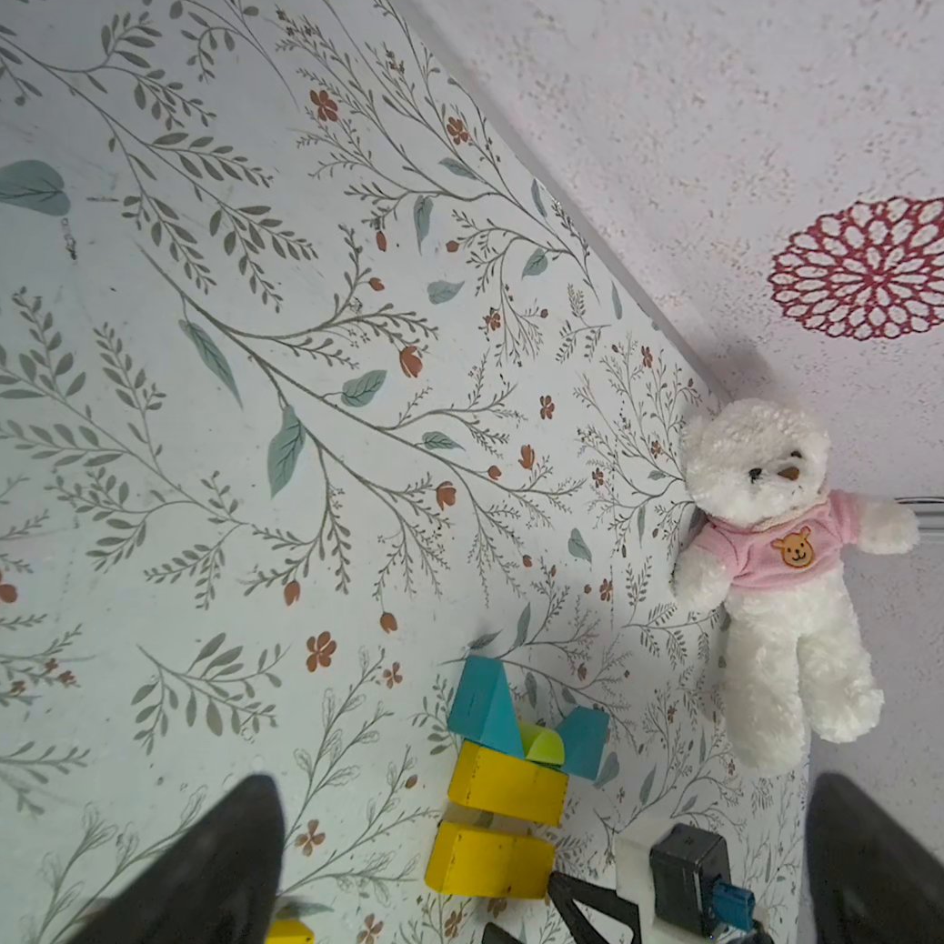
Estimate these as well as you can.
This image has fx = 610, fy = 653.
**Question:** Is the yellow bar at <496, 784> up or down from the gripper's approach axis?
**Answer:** down

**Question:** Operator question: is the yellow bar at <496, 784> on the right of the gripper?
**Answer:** No

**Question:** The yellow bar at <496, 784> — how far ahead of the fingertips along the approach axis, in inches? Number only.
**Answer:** 6.8

